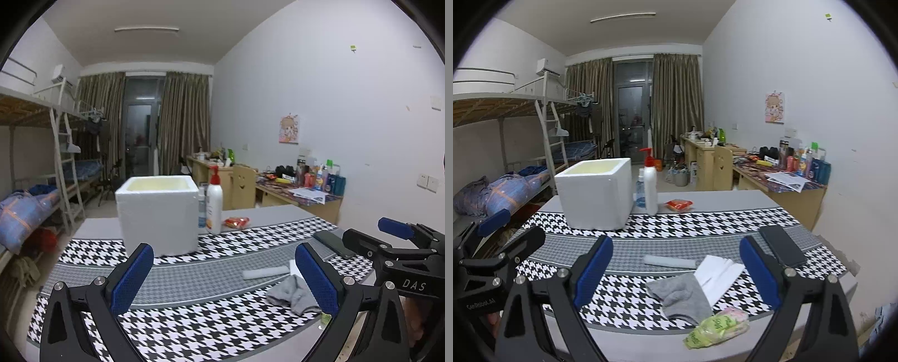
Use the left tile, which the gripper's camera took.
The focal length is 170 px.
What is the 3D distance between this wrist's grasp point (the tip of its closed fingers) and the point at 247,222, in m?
0.43

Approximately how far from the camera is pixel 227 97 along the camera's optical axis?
2.89 metres

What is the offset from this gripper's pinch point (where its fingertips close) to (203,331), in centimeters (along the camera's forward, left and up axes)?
(6.4, 3.0, -17.1)

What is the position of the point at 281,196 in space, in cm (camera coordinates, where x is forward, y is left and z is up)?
(100.3, -34.9, -1.5)

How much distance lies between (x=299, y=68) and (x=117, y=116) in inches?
138.92

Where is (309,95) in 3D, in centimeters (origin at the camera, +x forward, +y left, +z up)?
(129.2, -81.7, 94.1)

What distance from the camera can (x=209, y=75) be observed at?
3471mm

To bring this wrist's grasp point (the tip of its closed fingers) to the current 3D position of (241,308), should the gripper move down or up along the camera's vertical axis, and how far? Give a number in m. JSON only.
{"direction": "down", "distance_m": 0.160}

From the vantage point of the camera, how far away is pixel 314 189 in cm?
119.5

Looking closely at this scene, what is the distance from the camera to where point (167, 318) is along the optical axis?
208mm

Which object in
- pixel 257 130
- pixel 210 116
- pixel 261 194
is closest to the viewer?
pixel 261 194

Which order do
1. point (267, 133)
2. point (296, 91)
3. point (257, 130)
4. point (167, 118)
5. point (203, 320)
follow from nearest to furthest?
point (203, 320) < point (296, 91) < point (267, 133) < point (257, 130) < point (167, 118)

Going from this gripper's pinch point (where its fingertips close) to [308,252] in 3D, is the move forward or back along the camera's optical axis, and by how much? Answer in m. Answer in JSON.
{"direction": "back", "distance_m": 0.039}

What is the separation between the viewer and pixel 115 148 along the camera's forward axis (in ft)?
10.13

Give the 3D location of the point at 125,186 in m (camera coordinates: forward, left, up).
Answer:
(0.353, 0.228, 0.018)

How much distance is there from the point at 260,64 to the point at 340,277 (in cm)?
265.6

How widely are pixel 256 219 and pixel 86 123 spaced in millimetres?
3006

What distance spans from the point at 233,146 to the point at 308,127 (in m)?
1.61

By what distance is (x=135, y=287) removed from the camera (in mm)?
76

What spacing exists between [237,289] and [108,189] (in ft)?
11.17

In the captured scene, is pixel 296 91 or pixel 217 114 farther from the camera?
pixel 217 114

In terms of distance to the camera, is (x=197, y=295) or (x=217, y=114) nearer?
(x=197, y=295)

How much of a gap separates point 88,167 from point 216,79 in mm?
3377

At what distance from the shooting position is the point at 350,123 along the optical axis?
97.8cm

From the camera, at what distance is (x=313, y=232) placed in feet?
1.73

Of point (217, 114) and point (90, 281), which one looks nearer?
point (90, 281)

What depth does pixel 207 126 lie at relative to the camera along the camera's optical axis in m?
3.80
